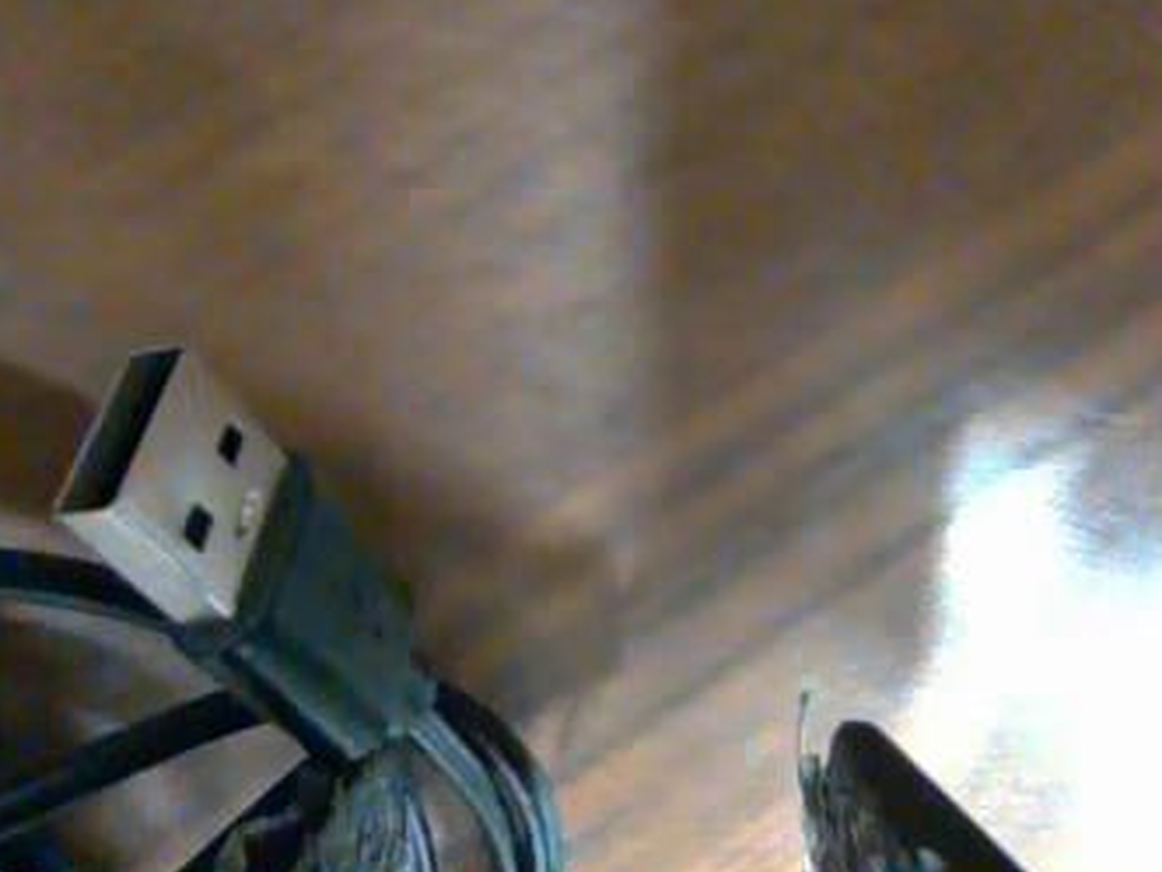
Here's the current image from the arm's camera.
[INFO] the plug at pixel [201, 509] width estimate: 13 mm
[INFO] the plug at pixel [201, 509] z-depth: 72 mm
